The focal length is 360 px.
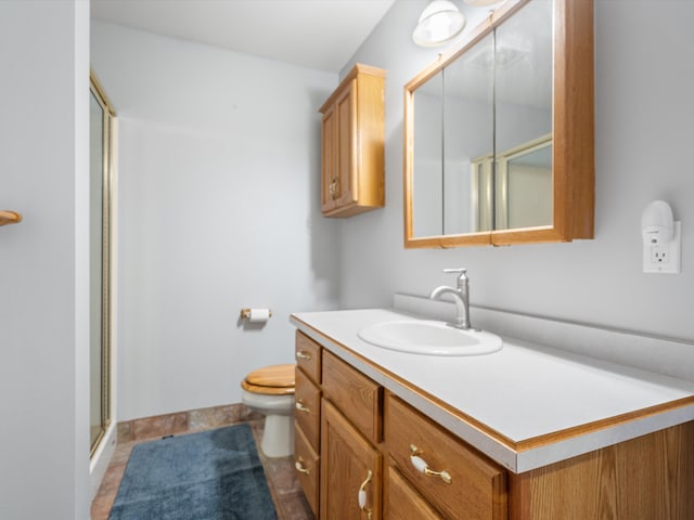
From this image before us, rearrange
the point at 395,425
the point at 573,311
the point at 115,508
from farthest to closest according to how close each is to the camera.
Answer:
the point at 115,508 > the point at 573,311 > the point at 395,425

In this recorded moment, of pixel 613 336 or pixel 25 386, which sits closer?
pixel 613 336

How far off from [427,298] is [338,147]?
1.06 meters

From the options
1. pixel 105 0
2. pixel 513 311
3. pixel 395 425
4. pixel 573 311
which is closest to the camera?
pixel 395 425

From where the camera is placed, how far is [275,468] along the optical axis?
187 cm

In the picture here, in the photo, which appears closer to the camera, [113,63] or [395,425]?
[395,425]

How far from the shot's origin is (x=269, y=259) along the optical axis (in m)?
2.48

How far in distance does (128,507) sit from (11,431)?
0.74 meters

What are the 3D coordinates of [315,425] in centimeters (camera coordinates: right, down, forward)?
(-12, 63, 136)

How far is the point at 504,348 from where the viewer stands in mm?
1041

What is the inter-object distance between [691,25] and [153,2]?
2.30 meters

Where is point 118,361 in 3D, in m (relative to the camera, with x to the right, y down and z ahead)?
(-1.35, 0.60, 2.13)

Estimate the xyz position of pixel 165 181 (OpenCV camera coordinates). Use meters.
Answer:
(-1.13, -0.49, 2.23)

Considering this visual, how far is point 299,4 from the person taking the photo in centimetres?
195

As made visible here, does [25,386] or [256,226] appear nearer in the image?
[25,386]

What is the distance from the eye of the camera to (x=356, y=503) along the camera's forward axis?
1.01 meters

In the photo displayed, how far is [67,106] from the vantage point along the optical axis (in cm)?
113

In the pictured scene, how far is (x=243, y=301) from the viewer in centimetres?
241

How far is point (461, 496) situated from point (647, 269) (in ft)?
2.20

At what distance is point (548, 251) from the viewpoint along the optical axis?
1.08m

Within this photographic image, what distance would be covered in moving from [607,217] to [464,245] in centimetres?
49

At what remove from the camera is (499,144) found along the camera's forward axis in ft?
3.98

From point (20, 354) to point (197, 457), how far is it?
3.87 feet
